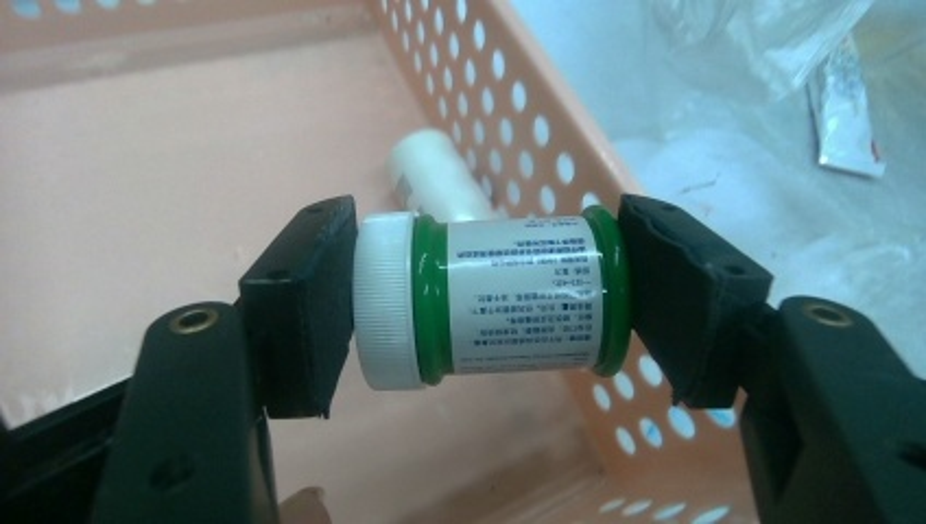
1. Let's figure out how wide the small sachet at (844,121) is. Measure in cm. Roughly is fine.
That'd be about 3 cm.
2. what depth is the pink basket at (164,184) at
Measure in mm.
Roughly 195 mm from the viewpoint.
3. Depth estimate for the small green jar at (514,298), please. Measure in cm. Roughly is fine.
The depth is 9 cm.
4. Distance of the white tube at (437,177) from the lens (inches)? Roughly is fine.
Roughly 7 in.
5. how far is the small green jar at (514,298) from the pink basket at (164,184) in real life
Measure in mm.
Around 174 mm.
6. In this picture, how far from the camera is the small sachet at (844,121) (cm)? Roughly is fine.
26 cm, roughly.
